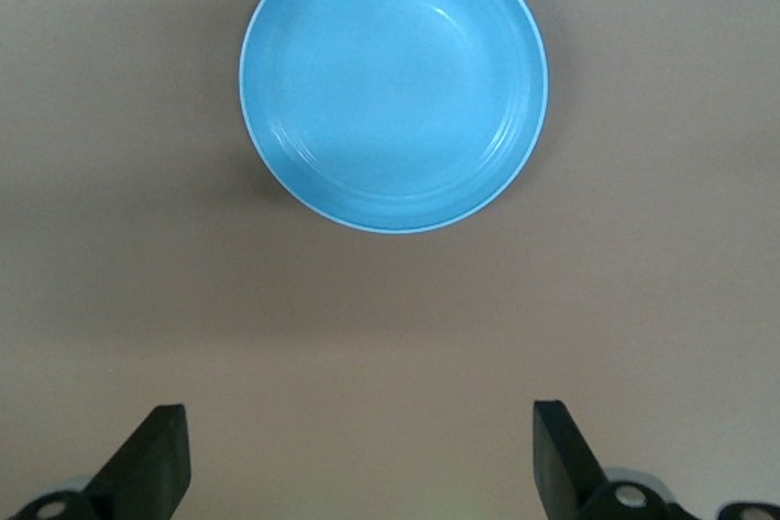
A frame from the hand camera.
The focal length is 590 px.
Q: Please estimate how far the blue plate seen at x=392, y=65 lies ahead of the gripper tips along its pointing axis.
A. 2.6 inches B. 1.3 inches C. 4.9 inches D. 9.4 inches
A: D. 9.4 inches
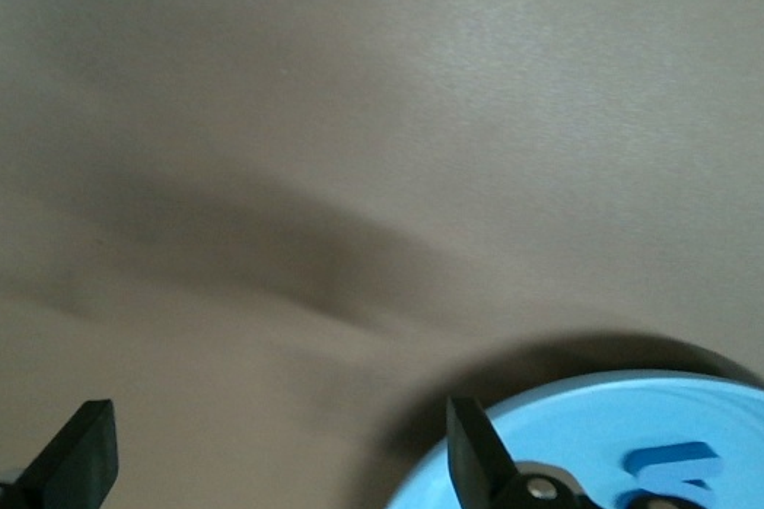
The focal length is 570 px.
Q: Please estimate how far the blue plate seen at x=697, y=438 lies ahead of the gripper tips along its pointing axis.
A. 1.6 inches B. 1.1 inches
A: A. 1.6 inches
